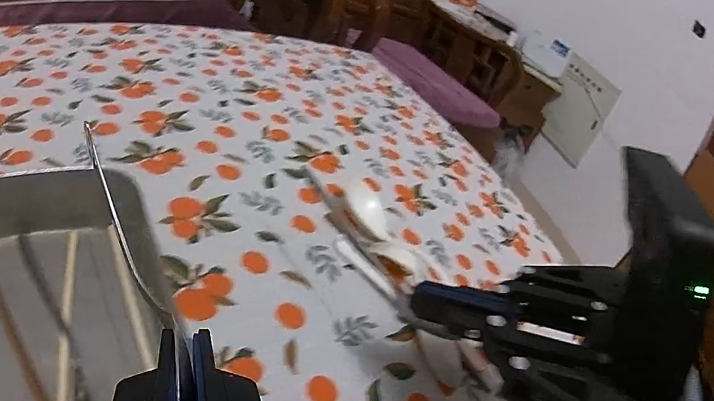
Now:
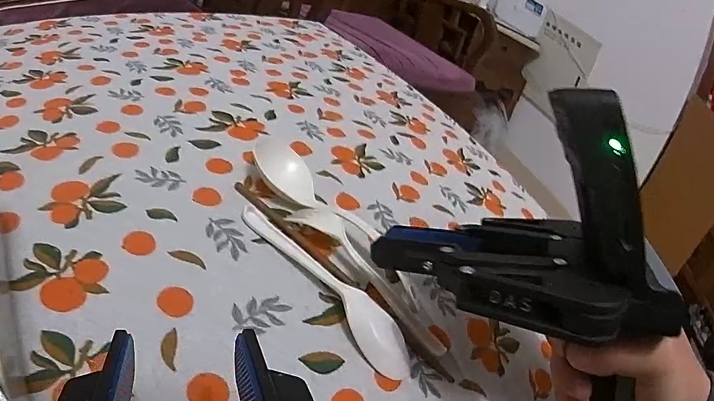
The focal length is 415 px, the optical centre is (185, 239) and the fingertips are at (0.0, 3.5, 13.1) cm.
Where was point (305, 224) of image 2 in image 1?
[382, 255]
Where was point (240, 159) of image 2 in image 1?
[326, 190]
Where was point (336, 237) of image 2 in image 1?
[407, 268]
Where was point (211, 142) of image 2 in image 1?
[299, 172]
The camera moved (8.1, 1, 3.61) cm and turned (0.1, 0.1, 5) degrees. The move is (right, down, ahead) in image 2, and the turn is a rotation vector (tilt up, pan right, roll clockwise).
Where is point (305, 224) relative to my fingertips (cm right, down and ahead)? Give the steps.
In image 1: (382, 255)
Lens distortion: too large to triangulate
Estimated depth ≈ 26.9 cm
Right of the camera ≈ 8.0 cm
Down from the camera ≈ -1.0 cm
Offset = (right, down, depth) − fingertips = (8.0, -1.0, 26.9) − (0.0, 3.5, 13.1) = (8.0, -4.5, 13.8) cm
Between the fingers? no
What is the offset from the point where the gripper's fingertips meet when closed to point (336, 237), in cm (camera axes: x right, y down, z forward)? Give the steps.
In image 1: (407, 268)
Lens distortion: too large to triangulate
Estimated depth ≈ 26.2 cm
Right of the camera ≈ 10.0 cm
Down from the camera ≈ -0.1 cm
Offset = (right, down, depth) − fingertips = (10.0, -0.1, 26.2) − (0.0, 3.5, 13.1) = (10.0, -3.6, 13.1) cm
Between the fingers? no
